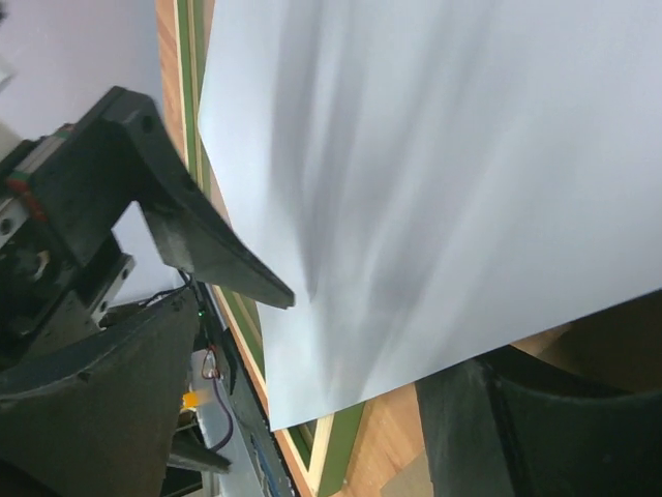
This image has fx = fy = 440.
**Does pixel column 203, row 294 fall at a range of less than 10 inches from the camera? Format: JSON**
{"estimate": false}

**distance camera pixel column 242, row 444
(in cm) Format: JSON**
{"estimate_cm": 58.3}

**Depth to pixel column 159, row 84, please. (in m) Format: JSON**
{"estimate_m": 0.667}

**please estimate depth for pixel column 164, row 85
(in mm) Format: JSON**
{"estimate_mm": 616}

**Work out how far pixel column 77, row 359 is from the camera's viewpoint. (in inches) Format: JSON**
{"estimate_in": 3.3}

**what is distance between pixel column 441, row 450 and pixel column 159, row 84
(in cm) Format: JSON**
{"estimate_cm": 69.8}

